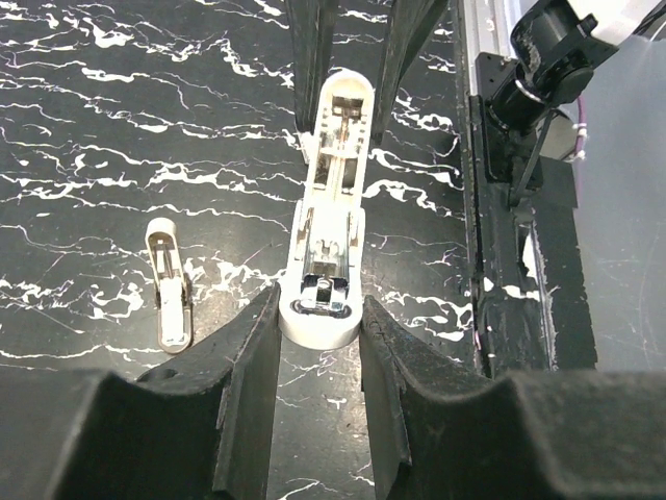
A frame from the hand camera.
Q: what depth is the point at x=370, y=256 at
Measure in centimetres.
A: 40.6 cm
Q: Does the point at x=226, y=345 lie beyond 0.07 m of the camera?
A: Yes
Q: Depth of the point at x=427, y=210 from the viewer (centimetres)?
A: 43.8 cm
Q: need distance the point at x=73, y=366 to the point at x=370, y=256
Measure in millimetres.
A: 275 mm
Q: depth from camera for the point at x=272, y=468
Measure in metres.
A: 0.322 m
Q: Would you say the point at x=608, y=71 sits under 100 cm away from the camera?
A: Yes
